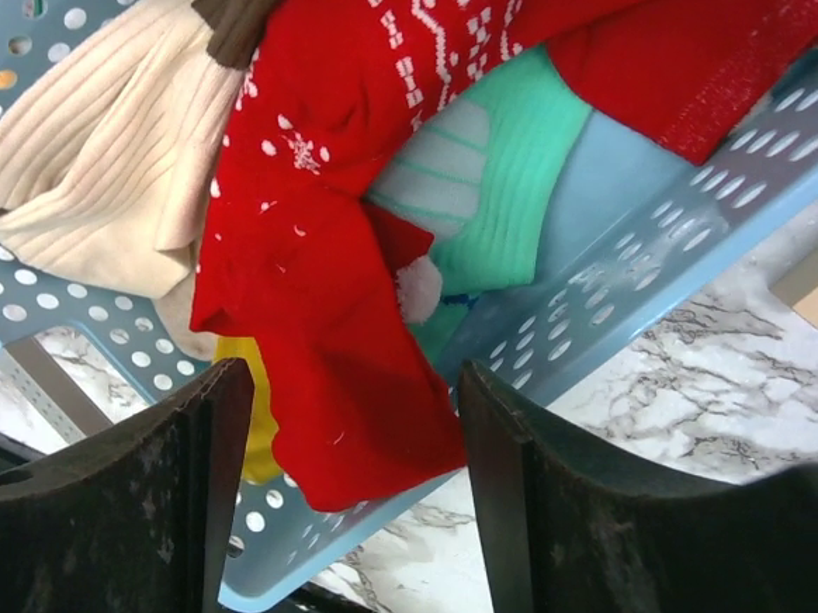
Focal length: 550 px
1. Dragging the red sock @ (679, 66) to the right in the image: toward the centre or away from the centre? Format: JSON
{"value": "away from the centre"}
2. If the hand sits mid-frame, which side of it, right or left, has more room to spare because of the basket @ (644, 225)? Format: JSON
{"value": "left"}
